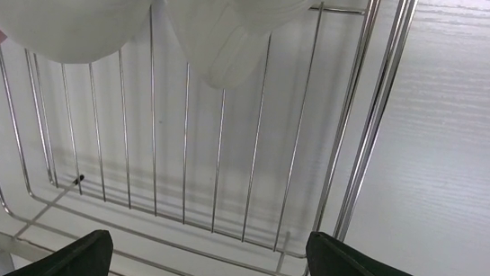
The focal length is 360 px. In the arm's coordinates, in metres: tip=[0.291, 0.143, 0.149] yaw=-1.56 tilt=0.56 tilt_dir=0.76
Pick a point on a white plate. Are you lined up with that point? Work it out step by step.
White plate: pixel (73, 14)
Spot straight below the gripper: (286, 133)
Error right in the image ≈ -0.075 m
Error up in the image ≈ 0.086 m
Image right, in the arm's axes = (cos(yaw), sin(yaw)) = (cos(-1.56), sin(-1.56)) = (0.011, -1.000)
Image up, in the arm's axes = (-sin(yaw), cos(yaw)) = (1.000, 0.011)
Move = error right × image right + error up × image up = -0.075 × (0.011, -1.000) + 0.086 × (1.000, 0.011) = (0.085, 0.076) m
New position = tip + move = (0.291, 0.143) + (0.085, 0.076) = (0.376, 0.219) m
Length of the move = √(0.085² + 0.076²) = 0.114 m
Lined up (within 0.02 m)? 0.114 ≥ 0.02, so no
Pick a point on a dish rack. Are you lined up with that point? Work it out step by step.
Dish rack: pixel (89, 142)
Spot straight below the gripper: (286, 133)
Error right in the image ≈ -0.200 m
Error up in the image ≈ -0.033 m
Image right, in the arm's axes = (cos(yaw), sin(yaw)) = (cos(-1.56), sin(-1.56)) = (0.011, -1.000)
Image up, in the arm's axes = (-sin(yaw), cos(yaw)) = (1.000, 0.011)
Move = error right × image right + error up × image up = -0.200 × (0.011, -1.000) + (-0.033) × (1.000, 0.011) = (-0.035, 0.200) m
New position = tip + move = (0.291, 0.143) + (-0.035, 0.200) = (0.256, 0.343) m
Length of the move = √((-0.035)² + 0.200²) = 0.203 m
Lined up (within 0.02 m)? 0.203 ≥ 0.02, so no
